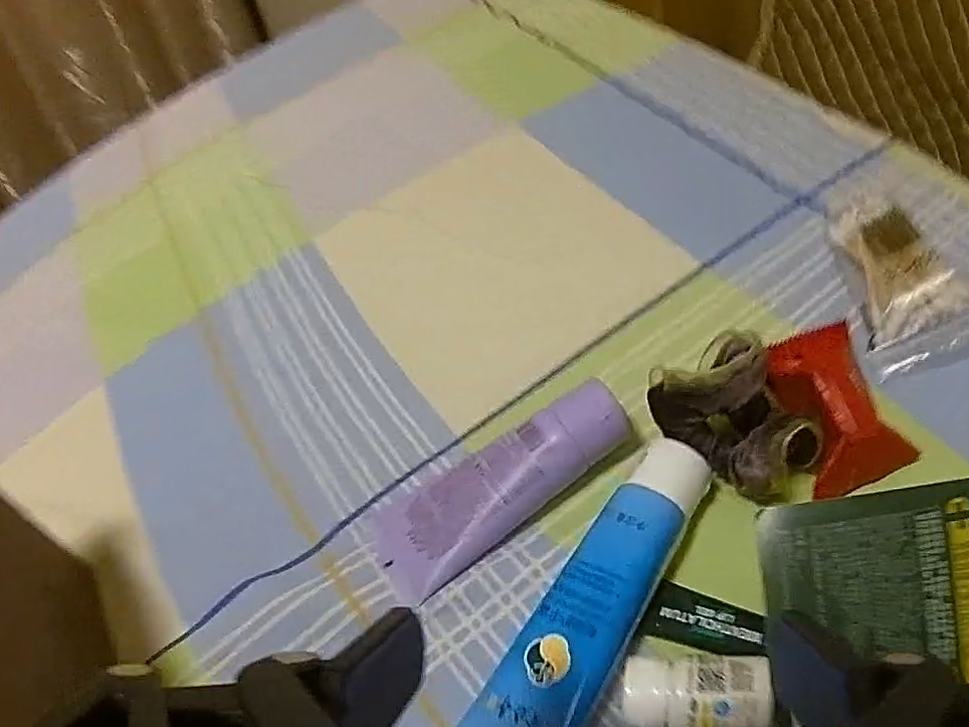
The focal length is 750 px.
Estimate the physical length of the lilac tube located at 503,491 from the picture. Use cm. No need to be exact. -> 11 cm.
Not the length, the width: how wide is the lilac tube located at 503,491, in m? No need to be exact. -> Approximately 0.03 m.
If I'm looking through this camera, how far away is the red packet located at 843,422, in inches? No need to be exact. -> It's roughly 11 in from the lens.
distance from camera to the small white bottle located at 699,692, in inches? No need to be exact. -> Estimated at 9 in.
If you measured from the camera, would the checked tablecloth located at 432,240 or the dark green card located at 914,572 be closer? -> The dark green card is nearer.
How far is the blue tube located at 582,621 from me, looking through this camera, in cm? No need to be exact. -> It's about 24 cm away.
